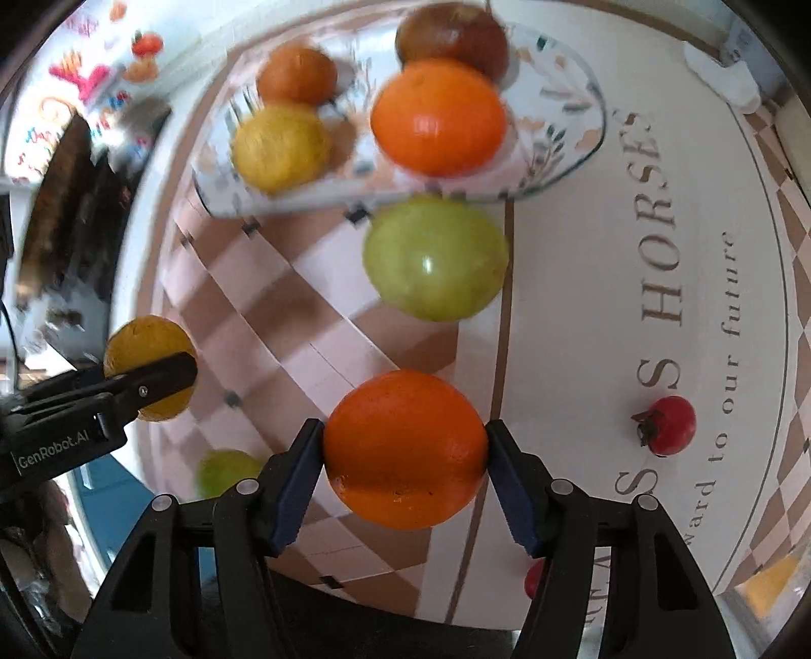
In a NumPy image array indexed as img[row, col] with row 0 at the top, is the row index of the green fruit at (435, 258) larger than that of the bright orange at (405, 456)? no
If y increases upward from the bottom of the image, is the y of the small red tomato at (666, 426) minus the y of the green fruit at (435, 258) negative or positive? negative
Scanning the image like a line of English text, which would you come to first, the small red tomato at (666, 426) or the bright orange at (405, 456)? the bright orange
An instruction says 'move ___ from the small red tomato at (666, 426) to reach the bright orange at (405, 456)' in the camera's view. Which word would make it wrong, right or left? right
